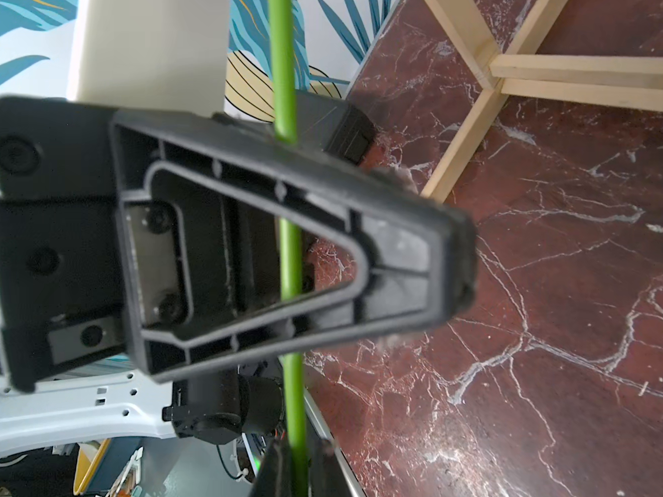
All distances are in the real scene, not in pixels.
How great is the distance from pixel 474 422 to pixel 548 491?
5.8 centimetres

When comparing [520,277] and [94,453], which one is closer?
[520,277]

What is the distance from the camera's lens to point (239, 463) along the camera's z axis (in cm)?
45.5

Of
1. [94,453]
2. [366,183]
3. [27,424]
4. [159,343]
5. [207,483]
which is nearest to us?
[366,183]

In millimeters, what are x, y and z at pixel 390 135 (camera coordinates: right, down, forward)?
(74, -137, 459)

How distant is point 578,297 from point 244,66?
1.690ft

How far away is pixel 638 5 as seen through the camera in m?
0.308

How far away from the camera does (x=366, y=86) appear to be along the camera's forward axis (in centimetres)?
52.9

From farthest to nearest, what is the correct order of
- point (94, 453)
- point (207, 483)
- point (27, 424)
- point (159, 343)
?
point (94, 453) → point (207, 483) → point (27, 424) → point (159, 343)

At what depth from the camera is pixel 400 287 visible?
0.057m

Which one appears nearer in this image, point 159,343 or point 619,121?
point 159,343

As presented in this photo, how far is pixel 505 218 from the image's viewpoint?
324 millimetres

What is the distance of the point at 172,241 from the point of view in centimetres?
8.4

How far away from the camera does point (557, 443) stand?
0.248 metres

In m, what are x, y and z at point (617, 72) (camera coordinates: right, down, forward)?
(0.193, -0.111, 0.257)

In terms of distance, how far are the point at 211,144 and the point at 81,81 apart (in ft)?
0.165

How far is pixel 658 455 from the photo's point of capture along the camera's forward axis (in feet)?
0.713

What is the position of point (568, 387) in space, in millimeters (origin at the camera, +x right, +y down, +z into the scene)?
(166, 92, 254)

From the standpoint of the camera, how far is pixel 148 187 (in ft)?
0.242

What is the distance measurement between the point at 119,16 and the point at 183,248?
6.2 centimetres

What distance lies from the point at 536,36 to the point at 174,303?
1.326 ft

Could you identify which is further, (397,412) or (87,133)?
(397,412)
